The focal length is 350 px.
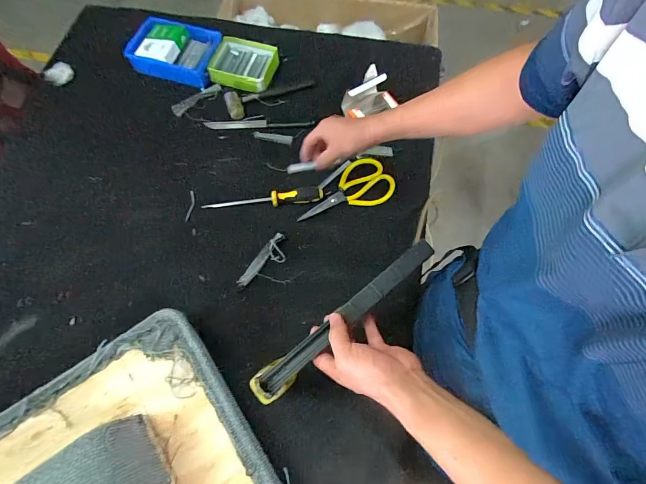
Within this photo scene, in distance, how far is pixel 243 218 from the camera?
710 millimetres

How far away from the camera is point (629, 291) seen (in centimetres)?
20.8

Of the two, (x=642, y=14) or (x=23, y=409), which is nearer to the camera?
(x=642, y=14)

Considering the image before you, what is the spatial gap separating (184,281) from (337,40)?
2.319 feet

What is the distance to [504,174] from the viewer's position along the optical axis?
113.4cm

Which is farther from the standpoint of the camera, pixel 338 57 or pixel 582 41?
pixel 338 57

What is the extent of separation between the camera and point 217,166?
76.4cm

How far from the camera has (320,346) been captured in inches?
17.67

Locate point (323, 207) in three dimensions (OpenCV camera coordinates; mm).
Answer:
(0, -71, 710)

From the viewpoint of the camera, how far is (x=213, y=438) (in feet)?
1.714

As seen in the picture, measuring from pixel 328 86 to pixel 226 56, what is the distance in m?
0.265

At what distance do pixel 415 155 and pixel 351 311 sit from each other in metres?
0.439

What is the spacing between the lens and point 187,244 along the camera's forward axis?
70.1 centimetres

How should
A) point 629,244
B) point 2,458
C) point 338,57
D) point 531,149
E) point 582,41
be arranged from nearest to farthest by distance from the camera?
point 629,244
point 582,41
point 2,458
point 338,57
point 531,149

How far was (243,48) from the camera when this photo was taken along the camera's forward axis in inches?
33.37

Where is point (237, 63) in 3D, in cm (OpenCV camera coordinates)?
(-21.4, -44.7, 86.5)

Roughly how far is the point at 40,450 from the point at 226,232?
17.25 inches

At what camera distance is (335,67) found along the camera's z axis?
85.7cm

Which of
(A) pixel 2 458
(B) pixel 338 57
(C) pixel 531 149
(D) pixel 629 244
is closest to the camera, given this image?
(D) pixel 629 244

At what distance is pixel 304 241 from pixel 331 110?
343mm

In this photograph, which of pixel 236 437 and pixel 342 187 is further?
pixel 342 187

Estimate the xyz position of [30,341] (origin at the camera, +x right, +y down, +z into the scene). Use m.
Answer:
(-0.530, 0.180, 0.625)
